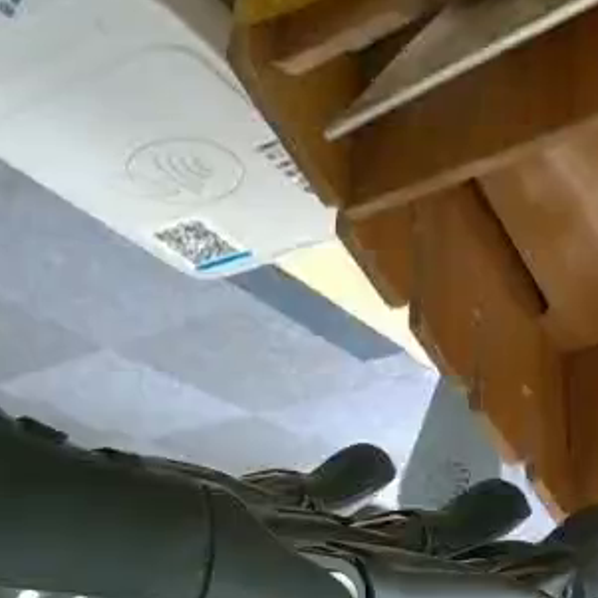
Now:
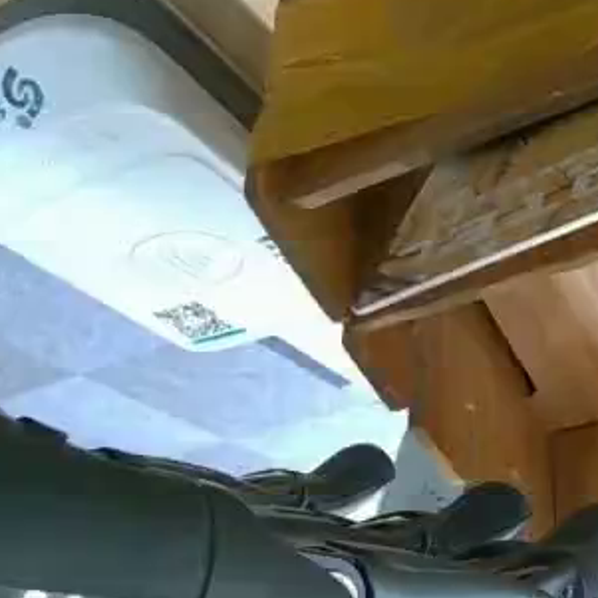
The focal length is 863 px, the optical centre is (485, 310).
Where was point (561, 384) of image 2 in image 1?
[576, 299]
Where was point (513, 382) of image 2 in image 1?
[525, 297]
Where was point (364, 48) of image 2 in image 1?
out of view
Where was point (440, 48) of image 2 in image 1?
out of view
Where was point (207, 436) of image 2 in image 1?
[232, 412]
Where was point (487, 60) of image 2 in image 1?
out of view
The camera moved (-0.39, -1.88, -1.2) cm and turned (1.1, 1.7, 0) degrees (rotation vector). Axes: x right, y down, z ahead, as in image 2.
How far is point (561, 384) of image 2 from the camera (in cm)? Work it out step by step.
Match in image 1: (576, 299)
Lens distortion: small
Corrected for the turn = (576, 299) rotated by (-1.1, -1.7, 0) degrees = (550, 316)
Parallax in y = 316 - 384 = -68 px
Pixels from centre = 316 - 310 = 6 px
Depth = (focal length × move down - pixels from centre × move ahead) / parallax = (863 × (-1.88) - 6 × (-1.2)) / (-68) = (-1622.44 - (-7.2)) / (-68) = -1615.24 / (-68) = 23.8 cm
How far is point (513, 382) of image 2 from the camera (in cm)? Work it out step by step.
Match in image 1: (525, 297)
Lens distortion: small
Corrected for the turn = (525, 297) rotated by (-1.1, -1.7, 0) degrees = (499, 314)
Parallax in y = 314 - 382 = -68 px
Pixels from centre = 314 - 310 = 4 px
Depth = (focal length × move down - pixels from centre × move ahead) / parallax = (863 × (-1.88) - 4 × (-1.2)) / (-68) = (-1622.44 - (-4.8)) / (-68) = -1617.64 / (-68) = 23.8 cm
